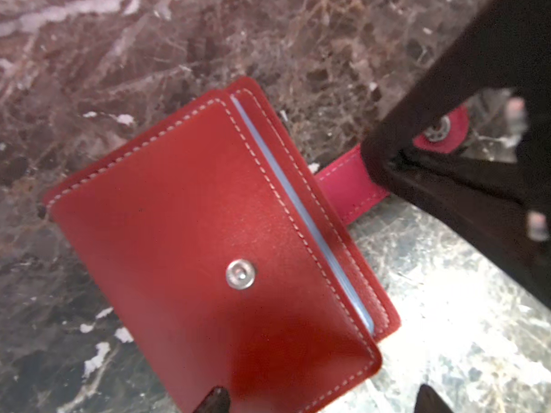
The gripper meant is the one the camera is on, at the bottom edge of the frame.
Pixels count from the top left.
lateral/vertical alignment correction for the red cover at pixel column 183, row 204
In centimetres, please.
left by 4.4, then up by 5.0

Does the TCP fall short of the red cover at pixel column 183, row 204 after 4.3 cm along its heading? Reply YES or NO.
NO

